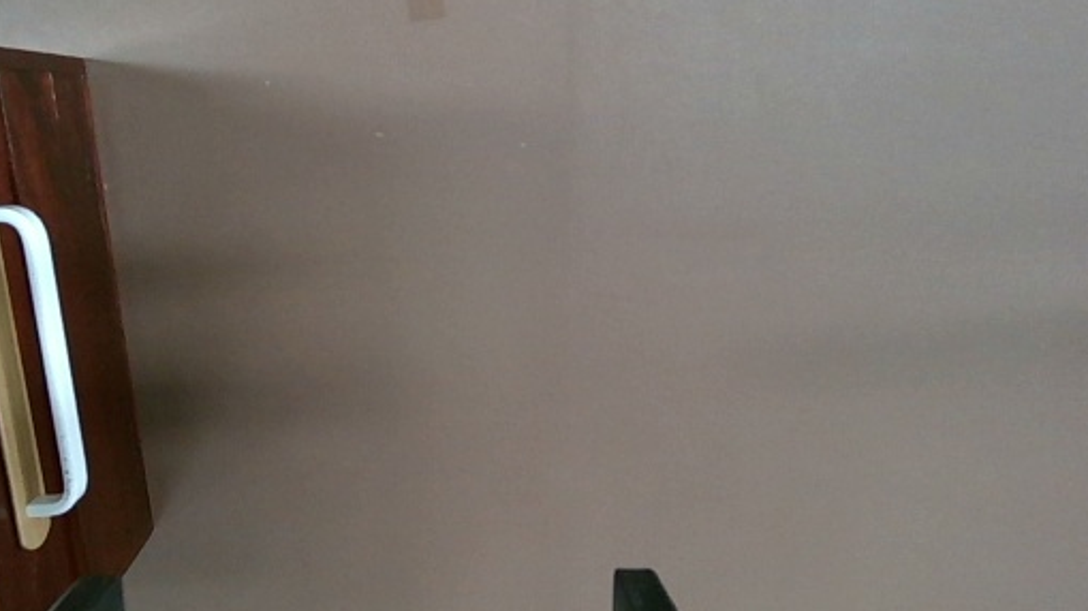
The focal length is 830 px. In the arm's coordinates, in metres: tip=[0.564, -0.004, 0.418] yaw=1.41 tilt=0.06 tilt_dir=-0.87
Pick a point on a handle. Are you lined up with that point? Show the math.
Handle: pixel (18, 216)
Spot straight below the gripper: (426, 231)
Error right in the picture ≈ -0.209 m
Error up in the picture ≈ 0.030 m
Picture right, in the arm's axes = (cos(yaw), sin(yaw)) = (cos(1.41), sin(1.41)) = (0.160, 0.987)
Picture up, in the arm's axes = (-sin(yaw), cos(yaw)) = (-0.987, 0.160)
Move = error right × picture right + error up × picture up = -0.209 × (0.160, 0.987) + 0.030 × (-0.987, 0.160) = (-0.063, -0.201) m
New position = tip + move = (0.564, -0.004) + (-0.063, -0.201) = (0.501, -0.205) m
Distance to move = √((-0.063)² + (-0.201)²) = 0.211 m
Lined up (within 0.02 m)? 0.211 ≥ 0.02, so no
